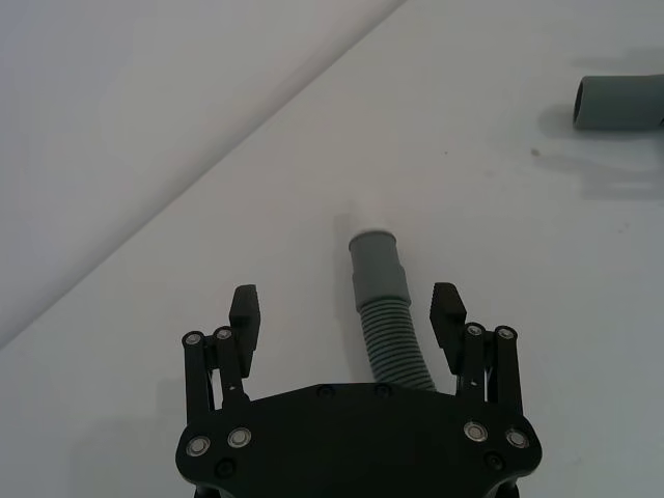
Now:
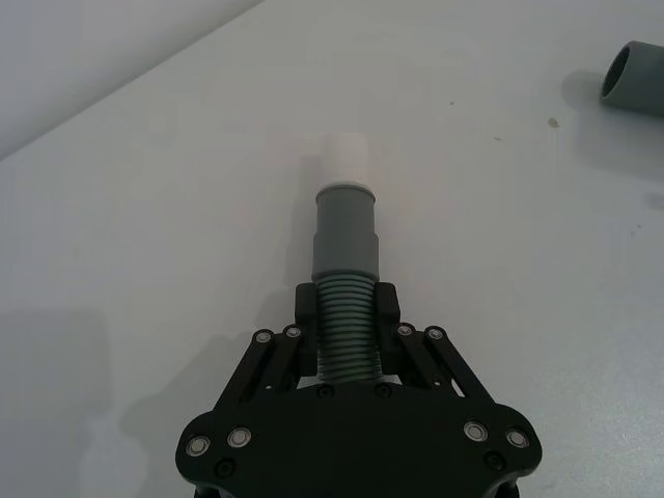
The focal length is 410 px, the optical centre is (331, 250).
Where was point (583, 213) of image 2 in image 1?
[574, 221]
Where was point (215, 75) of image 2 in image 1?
[257, 171]
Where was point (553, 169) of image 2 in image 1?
[541, 190]
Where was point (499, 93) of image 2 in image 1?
[485, 139]
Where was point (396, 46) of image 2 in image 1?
[394, 119]
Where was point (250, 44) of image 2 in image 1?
[280, 142]
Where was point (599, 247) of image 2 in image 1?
[593, 247]
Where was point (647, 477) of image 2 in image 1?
out of view
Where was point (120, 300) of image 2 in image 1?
hidden
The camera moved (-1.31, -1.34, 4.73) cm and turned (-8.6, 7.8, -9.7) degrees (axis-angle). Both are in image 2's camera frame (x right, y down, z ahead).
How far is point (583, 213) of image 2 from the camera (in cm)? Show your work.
In image 1: (574, 221)
Lens distortion: small
Without the rotation = (574, 221) rotated by (8.6, -7.8, 9.7) degrees = (513, 197)
Parallax in x = 513 − 583 = -70 px
Pixels from centre = 513 − 331 = 182 px
Depth = (focal length × move right − pixels from centre × move ahead) ÷ parallax = (410 × (-1.31) − 182 × 4.73) ÷ (-70) = (-537.1 − 860.86) ÷ (-70) = -1397.96 ÷ (-70) = 20.0 cm
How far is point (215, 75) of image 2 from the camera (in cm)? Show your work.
In image 1: (257, 171)
Lens distortion: small
Without the rotation = (257, 171) rotated by (8.6, -7.8, 9.7) degrees = (214, 84)
Parallax in y = 84 − 75 = 9 px, too small to triangulate
Depth ≈ 24.4 cm
